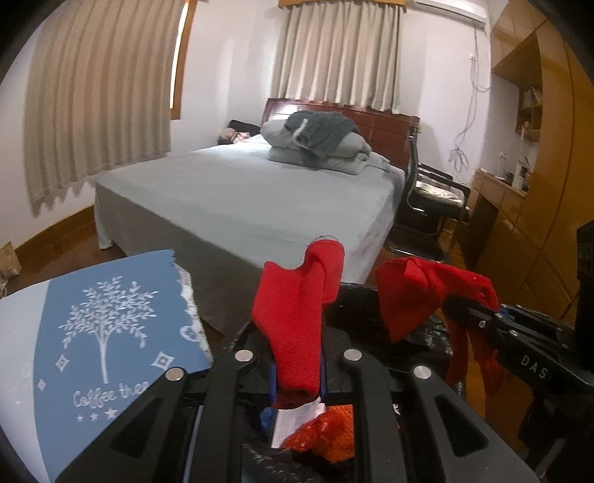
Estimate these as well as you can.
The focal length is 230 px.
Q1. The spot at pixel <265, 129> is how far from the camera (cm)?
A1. 149.8

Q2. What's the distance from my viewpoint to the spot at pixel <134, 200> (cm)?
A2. 82.2

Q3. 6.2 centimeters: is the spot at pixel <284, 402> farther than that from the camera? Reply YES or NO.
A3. YES

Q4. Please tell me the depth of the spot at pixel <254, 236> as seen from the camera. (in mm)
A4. 614

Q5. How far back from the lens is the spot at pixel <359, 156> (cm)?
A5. 147.7

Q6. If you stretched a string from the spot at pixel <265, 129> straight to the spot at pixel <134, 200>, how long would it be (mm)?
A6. 1077

